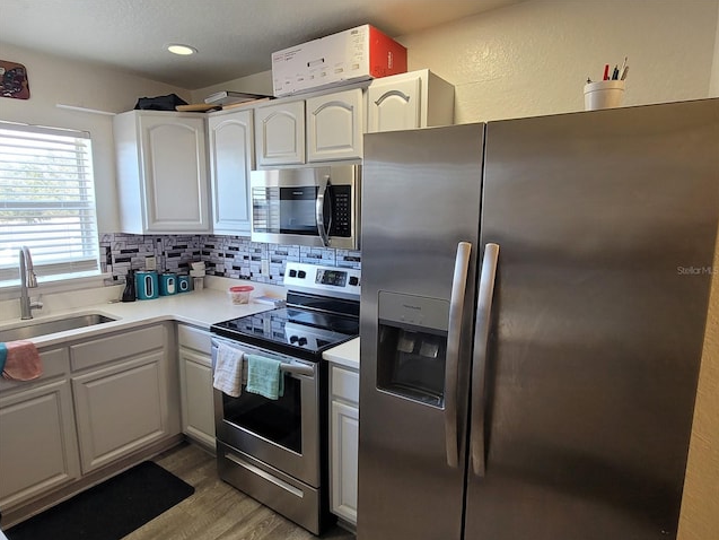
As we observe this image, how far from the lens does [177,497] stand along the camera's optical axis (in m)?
2.12

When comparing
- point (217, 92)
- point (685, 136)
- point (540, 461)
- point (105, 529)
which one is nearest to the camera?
point (685, 136)

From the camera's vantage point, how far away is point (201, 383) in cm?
237

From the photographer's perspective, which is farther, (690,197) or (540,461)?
(540,461)

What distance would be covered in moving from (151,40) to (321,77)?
37.9 inches

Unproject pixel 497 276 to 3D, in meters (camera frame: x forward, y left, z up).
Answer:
(1.12, -0.38, -0.02)

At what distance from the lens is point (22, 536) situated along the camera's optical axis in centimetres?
188

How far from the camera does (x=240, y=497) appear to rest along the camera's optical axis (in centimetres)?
214

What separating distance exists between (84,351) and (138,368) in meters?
0.31

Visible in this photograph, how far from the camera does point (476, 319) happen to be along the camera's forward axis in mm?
1130

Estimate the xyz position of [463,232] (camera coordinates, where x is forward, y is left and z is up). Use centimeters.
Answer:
(117, -30, 11)

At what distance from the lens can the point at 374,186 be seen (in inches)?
52.6

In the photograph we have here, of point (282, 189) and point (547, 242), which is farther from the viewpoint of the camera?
point (282, 189)

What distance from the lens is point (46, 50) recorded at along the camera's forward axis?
2.31 metres

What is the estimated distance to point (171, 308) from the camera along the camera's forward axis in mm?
2545

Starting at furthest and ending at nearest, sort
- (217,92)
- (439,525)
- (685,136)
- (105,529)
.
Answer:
(217,92) > (105,529) > (439,525) > (685,136)

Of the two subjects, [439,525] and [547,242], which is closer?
[547,242]

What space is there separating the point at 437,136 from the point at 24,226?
247 centimetres

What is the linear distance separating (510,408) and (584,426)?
0.18 metres

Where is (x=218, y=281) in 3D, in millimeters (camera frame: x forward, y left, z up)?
(3126, 1078, -91)

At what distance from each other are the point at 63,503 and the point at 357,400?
1.68 metres

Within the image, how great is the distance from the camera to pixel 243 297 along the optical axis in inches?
105

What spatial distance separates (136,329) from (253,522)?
120 cm
